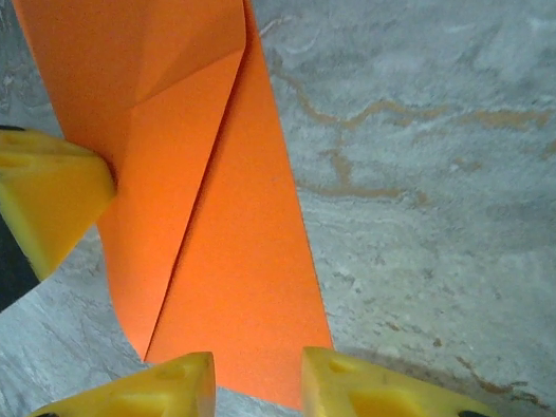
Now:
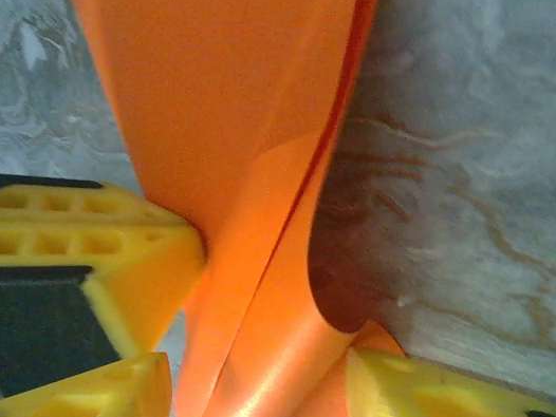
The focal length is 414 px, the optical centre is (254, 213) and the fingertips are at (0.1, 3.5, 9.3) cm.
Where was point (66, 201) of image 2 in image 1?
out of view
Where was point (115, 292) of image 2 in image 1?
[21, 197]
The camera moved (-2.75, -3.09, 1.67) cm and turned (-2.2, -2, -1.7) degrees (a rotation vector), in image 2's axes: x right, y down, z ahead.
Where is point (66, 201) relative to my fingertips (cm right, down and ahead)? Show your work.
Same point in image 1: out of view, so can't triangulate
Estimated depth ≈ 12.4 cm
Right of the camera = (x - centre x) * depth / focal length = (66 - 254) * 12.4 / 414 = -5.6 cm
Down from the camera = (y - centre y) * depth / focal length = (201 - 213) * 12.4 / 414 = -0.4 cm
Offset = (right, down, depth) - fingertips = (-5.6, -0.4, 12.4) - (0.1, 3.5, 9.3) = (-5.7, -3.9, 3.1) cm
Between the fingers? no
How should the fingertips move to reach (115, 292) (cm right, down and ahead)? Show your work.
Same point in image 1: (21, 197)
Lens distortion: small
Without the rotation = (21, 197) rotated by (2.2, 2, 1.7) degrees = (40, 175)
Parallax in y = 175 - 292 = -117 px
Pixels from centre = 175 - 213 = -38 px
Depth = (focal length * move down - pixels from centre * move ahead) / parallax = (414 * (-3.09) - (-38) * 1.67) / (-117) = (-1279.26 - (-63.46)) / (-117) = -1215.8 / (-117) = 10.4 cm
Right of the camera = (x - centre x) * depth / focal length = (115 - 254) * 10.4 / 414 = -3.5 cm
Down from the camera = (y - centre y) * depth / focal length = (292 - 213) * 10.4 / 414 = 2.0 cm
Offset = (right, down, depth) - fingertips = (-3.5, 2.0, 10.4) - (0.1, 3.5, 9.3) = (-3.6, -1.5, 1.1) cm
Between the fingers? no
